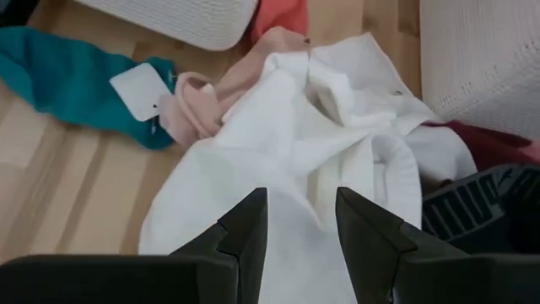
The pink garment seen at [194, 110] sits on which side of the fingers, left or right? left
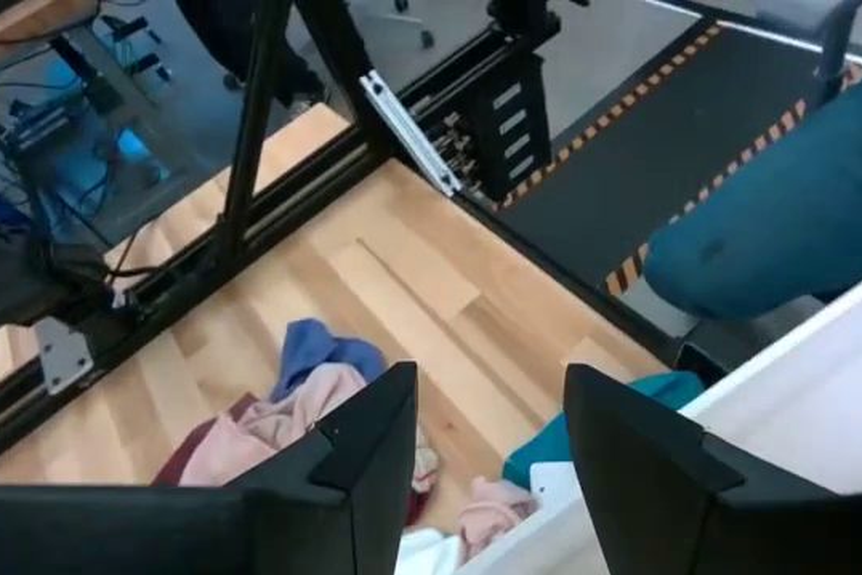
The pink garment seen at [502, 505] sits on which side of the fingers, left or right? right
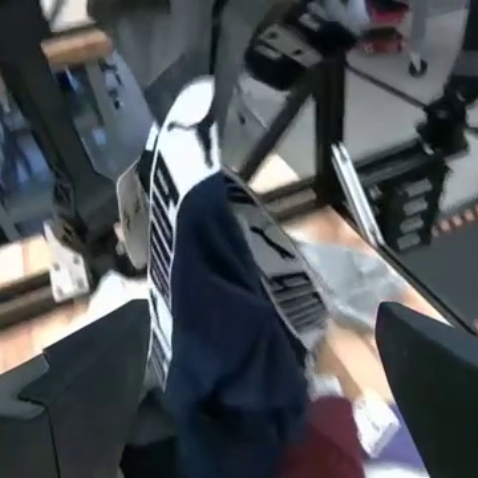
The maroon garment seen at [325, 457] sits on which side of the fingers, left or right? right
